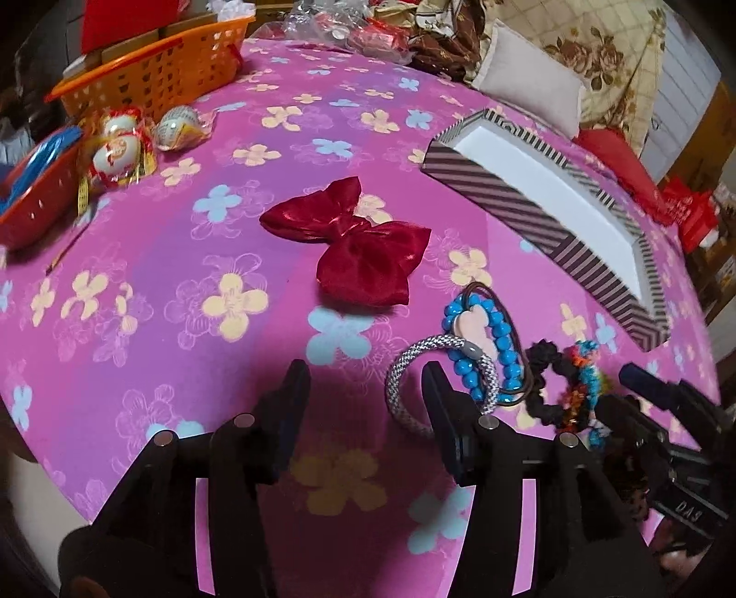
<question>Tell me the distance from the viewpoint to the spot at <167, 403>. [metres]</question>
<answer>Looks like 0.113 m.</answer>
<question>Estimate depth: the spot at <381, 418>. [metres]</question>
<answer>The camera is 0.132 m from the spot at <381, 418>.</answer>
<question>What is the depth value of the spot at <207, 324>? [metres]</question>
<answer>Around 0.138 m.</answer>
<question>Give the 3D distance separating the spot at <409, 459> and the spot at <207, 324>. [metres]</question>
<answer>Just about 0.128 m.</answer>
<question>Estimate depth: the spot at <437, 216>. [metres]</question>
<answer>Approximately 0.215 m.</answer>
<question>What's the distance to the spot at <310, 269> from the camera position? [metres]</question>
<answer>0.168 m, roughly.</answer>
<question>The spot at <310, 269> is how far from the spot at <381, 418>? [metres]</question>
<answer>approx 0.095 m</answer>
